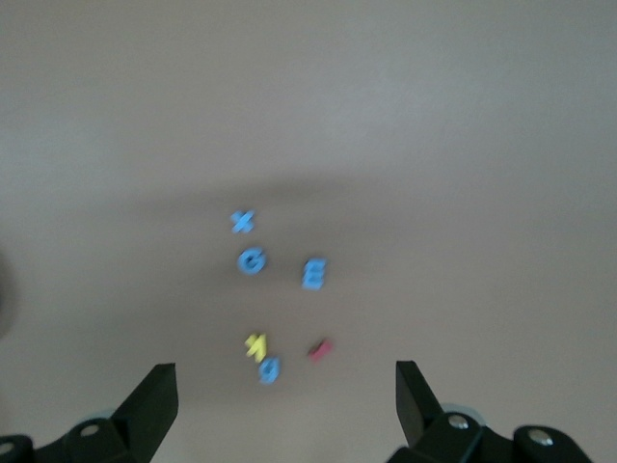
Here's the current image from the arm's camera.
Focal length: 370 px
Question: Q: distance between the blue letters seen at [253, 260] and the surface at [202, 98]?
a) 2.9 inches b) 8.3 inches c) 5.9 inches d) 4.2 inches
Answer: b) 8.3 inches

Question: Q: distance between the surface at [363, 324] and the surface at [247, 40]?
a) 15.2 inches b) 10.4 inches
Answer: a) 15.2 inches

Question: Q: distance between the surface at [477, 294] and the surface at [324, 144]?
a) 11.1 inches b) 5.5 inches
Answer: a) 11.1 inches

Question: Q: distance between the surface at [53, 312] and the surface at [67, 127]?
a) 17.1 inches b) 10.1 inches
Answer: b) 10.1 inches

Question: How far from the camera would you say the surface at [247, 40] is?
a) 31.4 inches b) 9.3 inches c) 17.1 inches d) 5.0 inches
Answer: c) 17.1 inches

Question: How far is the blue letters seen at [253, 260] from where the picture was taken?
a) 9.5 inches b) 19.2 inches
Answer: b) 19.2 inches

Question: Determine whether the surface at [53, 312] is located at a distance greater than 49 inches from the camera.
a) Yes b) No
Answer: b) No

